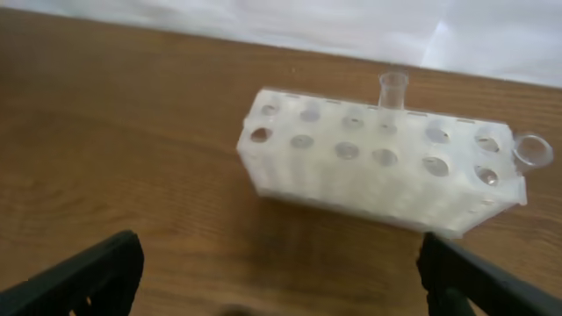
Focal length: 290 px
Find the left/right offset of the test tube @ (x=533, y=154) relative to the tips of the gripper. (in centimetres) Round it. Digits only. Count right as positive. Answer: 23
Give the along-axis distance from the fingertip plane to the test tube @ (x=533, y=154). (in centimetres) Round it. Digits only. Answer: 18
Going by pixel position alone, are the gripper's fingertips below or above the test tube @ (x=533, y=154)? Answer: below
